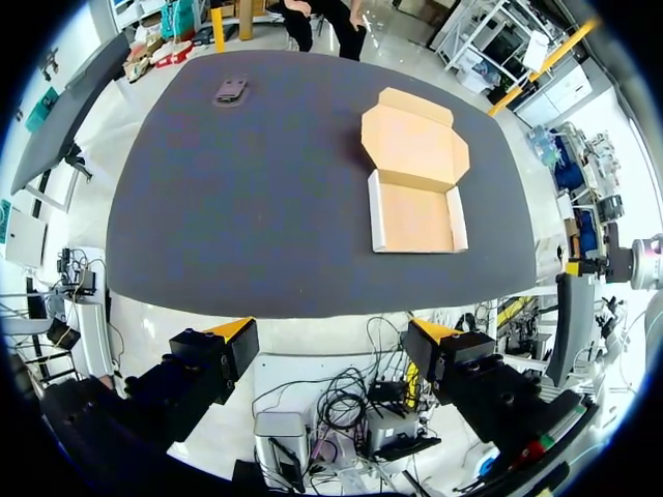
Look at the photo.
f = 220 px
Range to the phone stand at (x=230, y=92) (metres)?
0.363
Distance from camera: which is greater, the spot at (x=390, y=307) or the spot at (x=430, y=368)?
spot at (x=390, y=307)
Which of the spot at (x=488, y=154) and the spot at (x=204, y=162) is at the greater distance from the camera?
spot at (x=488, y=154)
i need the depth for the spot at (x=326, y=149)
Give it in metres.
0.397
